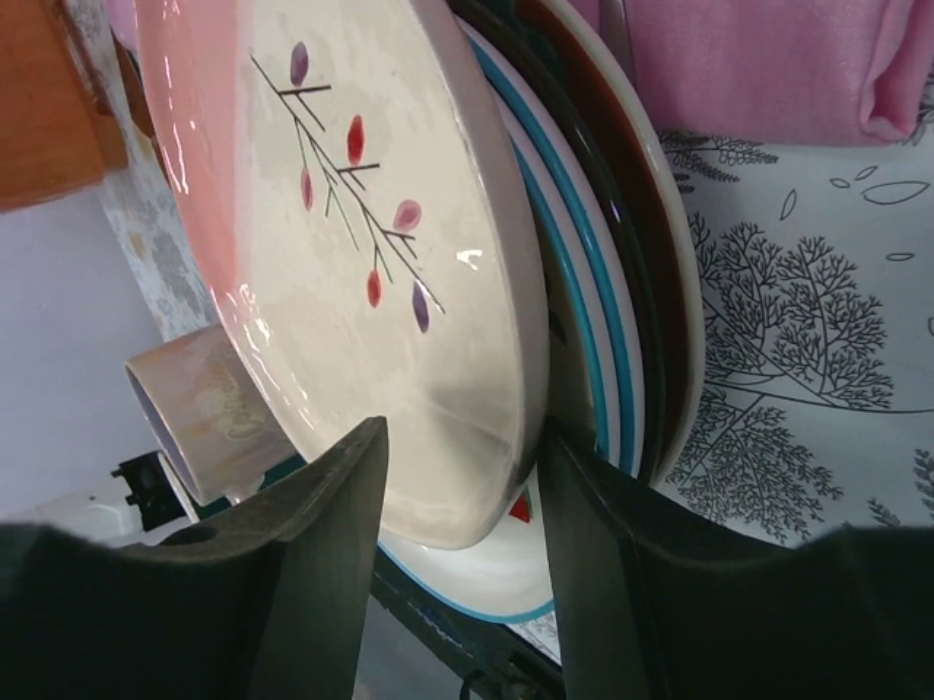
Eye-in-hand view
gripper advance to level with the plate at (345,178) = 5.3 cm
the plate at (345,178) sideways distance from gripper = 3.1 cm left
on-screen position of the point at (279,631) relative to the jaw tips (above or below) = below
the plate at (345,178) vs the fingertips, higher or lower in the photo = higher
